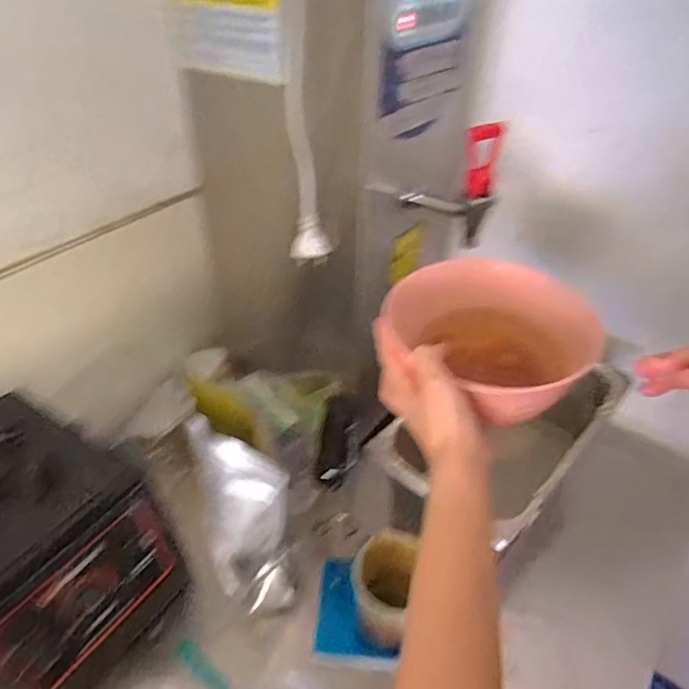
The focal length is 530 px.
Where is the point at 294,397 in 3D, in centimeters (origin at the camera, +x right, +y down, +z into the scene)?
(-6.2, 6.5, 65.9)

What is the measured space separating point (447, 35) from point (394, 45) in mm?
89

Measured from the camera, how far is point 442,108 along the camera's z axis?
55.1 centimetres

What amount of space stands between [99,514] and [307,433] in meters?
0.228

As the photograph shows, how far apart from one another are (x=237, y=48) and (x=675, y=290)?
0.611m

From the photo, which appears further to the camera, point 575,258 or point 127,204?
point 575,258

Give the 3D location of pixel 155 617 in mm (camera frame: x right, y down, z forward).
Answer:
(-204, 294, 577)

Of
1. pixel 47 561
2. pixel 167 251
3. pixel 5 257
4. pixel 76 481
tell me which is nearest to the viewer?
pixel 47 561

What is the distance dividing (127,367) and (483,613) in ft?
1.847

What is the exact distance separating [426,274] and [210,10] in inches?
12.39

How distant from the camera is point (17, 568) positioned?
1.429 feet

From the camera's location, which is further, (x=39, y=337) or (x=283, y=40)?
(x=39, y=337)

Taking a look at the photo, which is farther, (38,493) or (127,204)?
(127,204)

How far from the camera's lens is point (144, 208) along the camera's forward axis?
662mm

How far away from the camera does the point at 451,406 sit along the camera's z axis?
13.90 inches

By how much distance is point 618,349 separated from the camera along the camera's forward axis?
2.435 ft

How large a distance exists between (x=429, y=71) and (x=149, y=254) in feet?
1.345

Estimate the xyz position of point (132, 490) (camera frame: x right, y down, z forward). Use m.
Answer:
(-0.209, 0.143, 0.525)

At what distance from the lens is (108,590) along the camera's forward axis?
49.4 centimetres

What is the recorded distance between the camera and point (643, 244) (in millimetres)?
673

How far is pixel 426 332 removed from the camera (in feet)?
1.602

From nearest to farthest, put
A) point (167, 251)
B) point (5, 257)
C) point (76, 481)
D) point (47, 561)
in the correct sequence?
1. point (47, 561)
2. point (76, 481)
3. point (5, 257)
4. point (167, 251)

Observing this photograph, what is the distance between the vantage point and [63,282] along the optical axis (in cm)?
63.9
